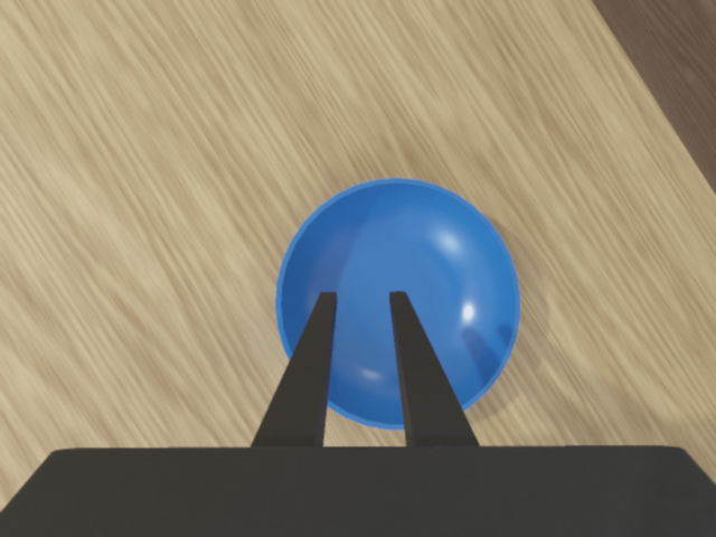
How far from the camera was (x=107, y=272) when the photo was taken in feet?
0.76

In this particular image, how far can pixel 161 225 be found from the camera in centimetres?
23.7

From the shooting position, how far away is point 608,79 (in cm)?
28.9

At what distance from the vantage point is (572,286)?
271 mm

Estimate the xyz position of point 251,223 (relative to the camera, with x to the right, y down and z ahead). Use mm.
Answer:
(-66, -28, 244)

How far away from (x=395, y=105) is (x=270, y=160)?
0.300 ft

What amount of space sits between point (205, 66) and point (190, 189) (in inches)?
3.14

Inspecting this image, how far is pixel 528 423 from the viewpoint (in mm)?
258

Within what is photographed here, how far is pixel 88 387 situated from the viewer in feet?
0.73

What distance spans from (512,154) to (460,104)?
0.165ft

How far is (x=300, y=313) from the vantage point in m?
0.23

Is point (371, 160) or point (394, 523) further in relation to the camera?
point (371, 160)

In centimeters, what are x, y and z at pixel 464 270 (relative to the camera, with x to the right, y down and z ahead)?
(6.7, 0.1, 24.9)

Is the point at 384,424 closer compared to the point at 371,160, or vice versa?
the point at 384,424

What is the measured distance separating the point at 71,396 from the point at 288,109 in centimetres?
21.2

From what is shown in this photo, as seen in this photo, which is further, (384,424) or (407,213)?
(407,213)

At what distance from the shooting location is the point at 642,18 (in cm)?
121.5

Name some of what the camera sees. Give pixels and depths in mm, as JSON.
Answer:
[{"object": "bowl", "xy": [413, 258], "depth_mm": 252}]
